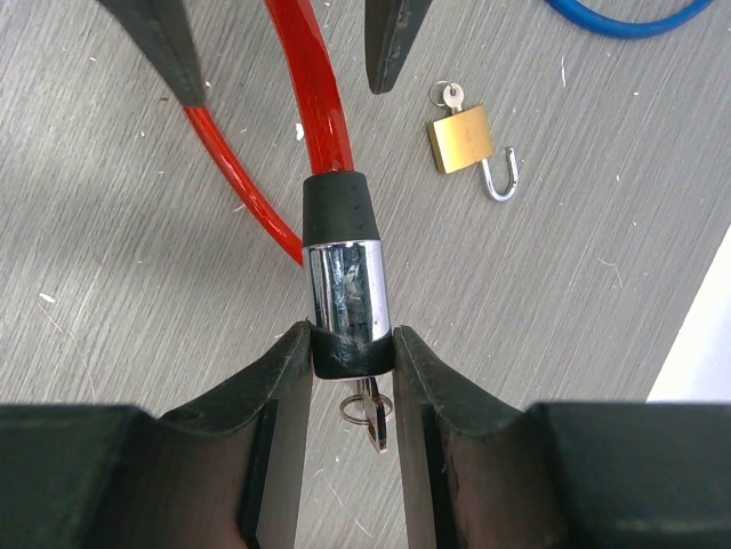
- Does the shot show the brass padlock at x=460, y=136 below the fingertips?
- No.
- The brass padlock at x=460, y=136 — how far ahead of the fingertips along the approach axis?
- Around 21.3 cm forward.
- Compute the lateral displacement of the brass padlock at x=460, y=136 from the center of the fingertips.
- Looks like 7.7 cm to the right.
